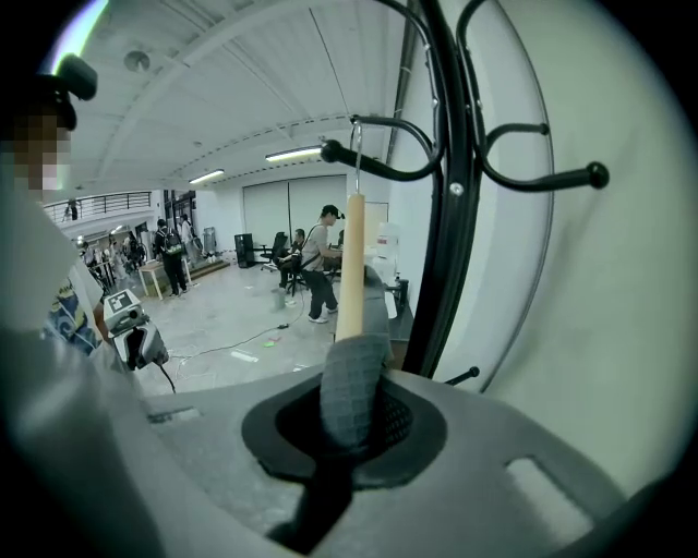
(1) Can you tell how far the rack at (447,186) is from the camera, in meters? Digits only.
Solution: 0.131
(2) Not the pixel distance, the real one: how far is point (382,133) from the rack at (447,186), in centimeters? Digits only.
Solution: 327.2
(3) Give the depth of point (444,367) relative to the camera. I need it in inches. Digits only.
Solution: 20.2
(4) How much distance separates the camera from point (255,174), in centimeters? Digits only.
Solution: 407.3
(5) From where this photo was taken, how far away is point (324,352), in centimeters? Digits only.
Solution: 162.2
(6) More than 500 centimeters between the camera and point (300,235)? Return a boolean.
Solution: false
